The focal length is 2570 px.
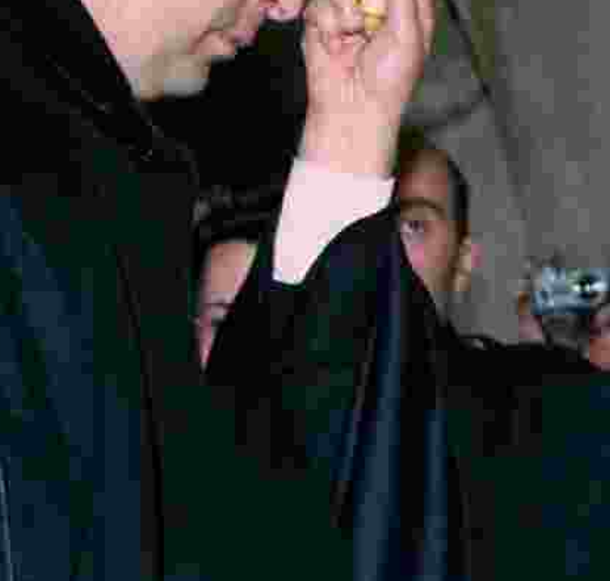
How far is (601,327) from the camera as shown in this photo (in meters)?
5.31

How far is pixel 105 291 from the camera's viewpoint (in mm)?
2403

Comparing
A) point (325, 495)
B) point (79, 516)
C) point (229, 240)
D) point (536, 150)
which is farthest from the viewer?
point (536, 150)

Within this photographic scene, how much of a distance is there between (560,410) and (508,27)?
299 cm

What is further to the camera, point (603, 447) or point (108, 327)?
point (603, 447)

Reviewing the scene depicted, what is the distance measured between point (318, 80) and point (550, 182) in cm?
315

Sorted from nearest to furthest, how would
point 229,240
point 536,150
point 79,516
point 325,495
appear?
1. point 79,516
2. point 325,495
3. point 229,240
4. point 536,150

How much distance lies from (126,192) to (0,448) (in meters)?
0.37

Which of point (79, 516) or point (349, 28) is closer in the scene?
point (79, 516)

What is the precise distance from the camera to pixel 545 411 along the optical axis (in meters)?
3.77

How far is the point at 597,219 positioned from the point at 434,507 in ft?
10.4

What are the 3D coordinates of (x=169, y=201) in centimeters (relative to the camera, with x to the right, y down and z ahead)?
(-14, -9, 263)

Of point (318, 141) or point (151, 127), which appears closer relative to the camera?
point (151, 127)

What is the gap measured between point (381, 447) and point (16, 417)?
44.7 inches

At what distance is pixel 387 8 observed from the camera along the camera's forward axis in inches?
138

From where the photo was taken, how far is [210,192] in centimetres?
630

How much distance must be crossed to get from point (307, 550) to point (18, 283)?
34.8 inches

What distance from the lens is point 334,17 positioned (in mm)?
3518

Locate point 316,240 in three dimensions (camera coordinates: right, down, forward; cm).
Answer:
(2, -7, 347)

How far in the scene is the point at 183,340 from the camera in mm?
2583

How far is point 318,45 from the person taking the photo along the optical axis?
353 cm

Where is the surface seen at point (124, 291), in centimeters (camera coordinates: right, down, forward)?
(-17, 0, 243)

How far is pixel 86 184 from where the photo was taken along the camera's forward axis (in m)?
2.46
